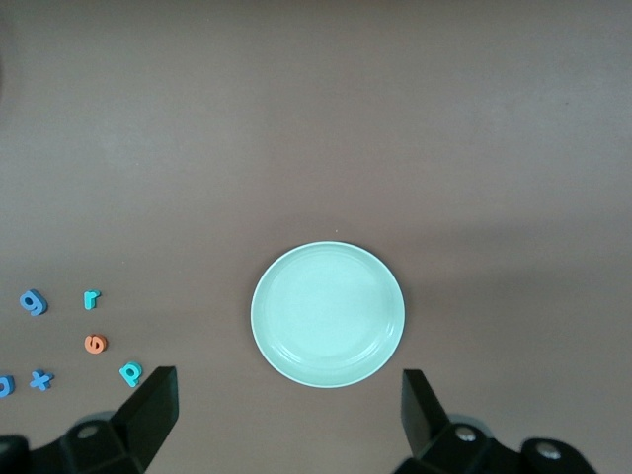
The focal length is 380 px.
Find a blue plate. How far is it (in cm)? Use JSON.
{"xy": [328, 311], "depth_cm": 51.1}
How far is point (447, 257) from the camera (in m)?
0.500
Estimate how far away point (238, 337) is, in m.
0.523
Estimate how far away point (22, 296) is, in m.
0.505
